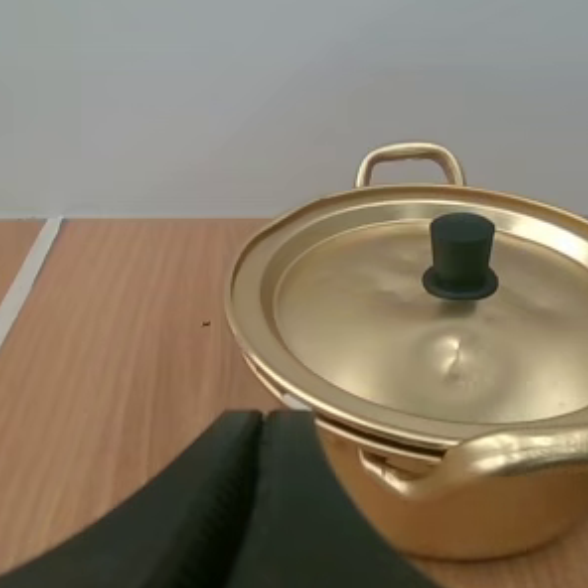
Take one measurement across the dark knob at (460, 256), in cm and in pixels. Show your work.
Physical size: about 3.1 cm
Edges: (460, 213), (460, 298)
Size in pixels = 298 - 213 = 85 px
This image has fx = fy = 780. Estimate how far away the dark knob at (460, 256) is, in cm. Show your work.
Depth = focal length * physical size / size in pixels = 780 * 3.1 / 85 = 28.4 cm
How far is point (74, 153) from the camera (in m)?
0.467
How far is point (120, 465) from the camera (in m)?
0.308
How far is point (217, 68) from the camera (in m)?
0.445
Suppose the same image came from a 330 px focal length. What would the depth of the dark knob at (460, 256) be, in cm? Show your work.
Depth = focal length * physical size / size in pixels = 330 * 3.1 / 85 = 12.0 cm
